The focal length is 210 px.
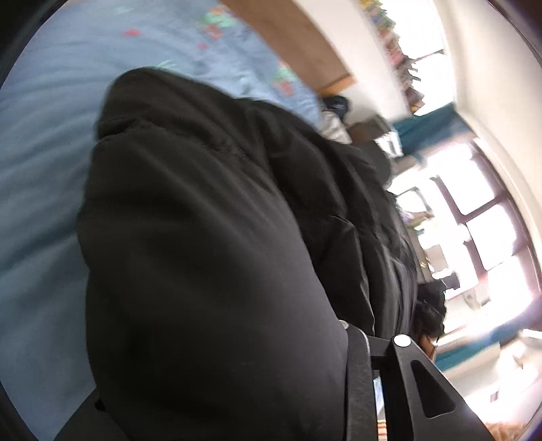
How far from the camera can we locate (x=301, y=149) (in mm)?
198

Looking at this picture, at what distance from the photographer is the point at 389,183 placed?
4.476 feet

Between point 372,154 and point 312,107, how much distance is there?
21.89 inches

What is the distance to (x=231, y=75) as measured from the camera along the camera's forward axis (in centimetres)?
54.0

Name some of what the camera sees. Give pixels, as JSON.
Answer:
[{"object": "bulky black jacket", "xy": [203, 237]}, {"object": "blue bedspread", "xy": [41, 153]}, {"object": "bookshelf", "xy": [396, 41]}, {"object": "wooden headboard", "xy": [298, 44]}, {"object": "bright window", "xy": [481, 217]}]

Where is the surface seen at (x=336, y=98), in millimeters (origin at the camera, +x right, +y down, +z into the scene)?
(526, -1115, 1449)

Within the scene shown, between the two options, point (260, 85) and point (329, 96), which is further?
point (329, 96)

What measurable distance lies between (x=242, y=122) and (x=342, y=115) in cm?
178.1

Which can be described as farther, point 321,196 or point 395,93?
point 395,93

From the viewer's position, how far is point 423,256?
1.614 m

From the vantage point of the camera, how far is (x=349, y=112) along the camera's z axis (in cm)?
169.1

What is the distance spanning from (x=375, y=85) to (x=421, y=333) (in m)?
2.017

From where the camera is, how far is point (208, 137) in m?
0.128

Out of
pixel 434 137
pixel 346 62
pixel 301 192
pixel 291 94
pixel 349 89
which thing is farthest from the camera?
pixel 434 137

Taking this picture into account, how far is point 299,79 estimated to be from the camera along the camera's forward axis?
1315 mm

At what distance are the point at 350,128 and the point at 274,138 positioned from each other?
2039 millimetres

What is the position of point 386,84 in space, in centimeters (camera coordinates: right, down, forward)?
(105.9, -138.1, 138.8)

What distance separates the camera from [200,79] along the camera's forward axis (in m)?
0.368
